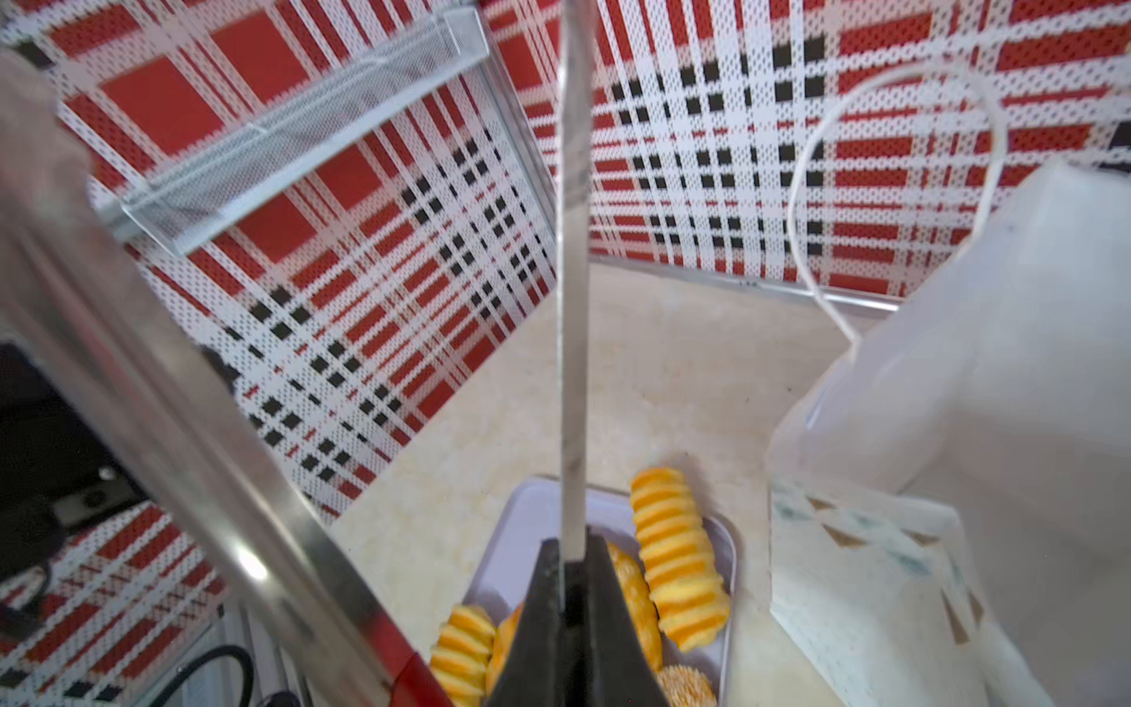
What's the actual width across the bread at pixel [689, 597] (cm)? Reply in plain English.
About 6.1 cm.
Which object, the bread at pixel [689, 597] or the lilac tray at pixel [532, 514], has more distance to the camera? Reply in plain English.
The lilac tray is more distant.
